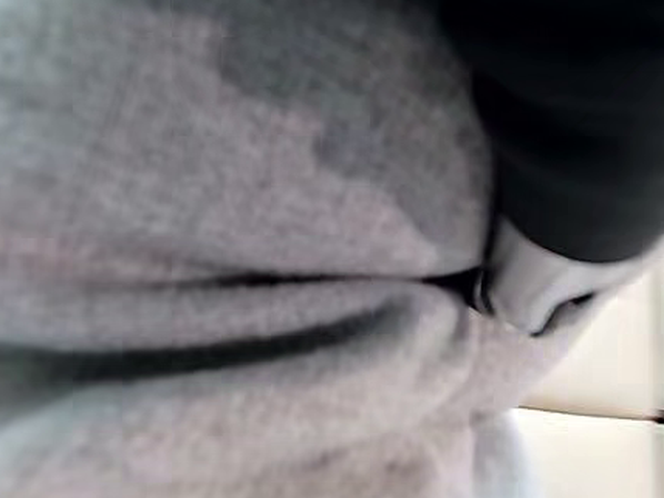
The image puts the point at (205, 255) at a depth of seventy-one millimetres.
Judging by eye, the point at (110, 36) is sixty-three millimetres from the camera.
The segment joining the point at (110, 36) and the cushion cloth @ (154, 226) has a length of twenty-five millimetres.
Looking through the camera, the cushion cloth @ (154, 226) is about sixty-eight millimetres away.
